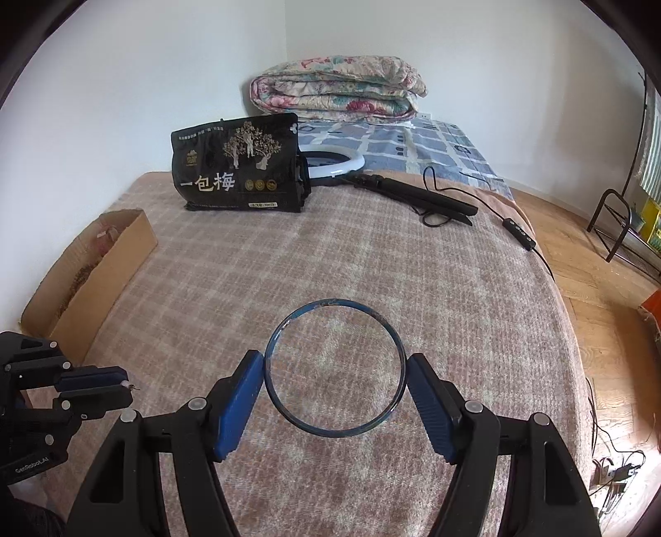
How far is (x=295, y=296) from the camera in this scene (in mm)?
256

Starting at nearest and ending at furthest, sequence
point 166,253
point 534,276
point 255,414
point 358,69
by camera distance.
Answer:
1. point 255,414
2. point 534,276
3. point 166,253
4. point 358,69

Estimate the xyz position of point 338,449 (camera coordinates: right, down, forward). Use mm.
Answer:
(4, 117, 157)

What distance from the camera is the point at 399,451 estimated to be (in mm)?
153

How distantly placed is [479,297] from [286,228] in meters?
0.259

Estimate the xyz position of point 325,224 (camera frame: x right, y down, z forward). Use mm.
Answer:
(-10, -86, 342)

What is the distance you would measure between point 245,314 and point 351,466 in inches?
6.67

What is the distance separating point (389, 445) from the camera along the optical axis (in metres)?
0.157

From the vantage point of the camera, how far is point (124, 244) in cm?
25.5

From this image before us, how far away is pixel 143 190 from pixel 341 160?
1.711 feet

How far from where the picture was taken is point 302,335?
0.223 metres

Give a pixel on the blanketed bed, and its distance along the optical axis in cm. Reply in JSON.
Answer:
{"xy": [331, 256], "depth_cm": 29.8}

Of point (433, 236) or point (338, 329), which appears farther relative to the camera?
point (433, 236)

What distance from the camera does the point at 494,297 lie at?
0.246m

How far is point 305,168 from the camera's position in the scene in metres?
0.354

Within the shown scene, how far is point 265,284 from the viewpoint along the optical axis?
26.7cm

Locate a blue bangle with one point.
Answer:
(335, 368)

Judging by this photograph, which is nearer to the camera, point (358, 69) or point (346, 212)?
point (346, 212)

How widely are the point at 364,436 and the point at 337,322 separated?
0.105m
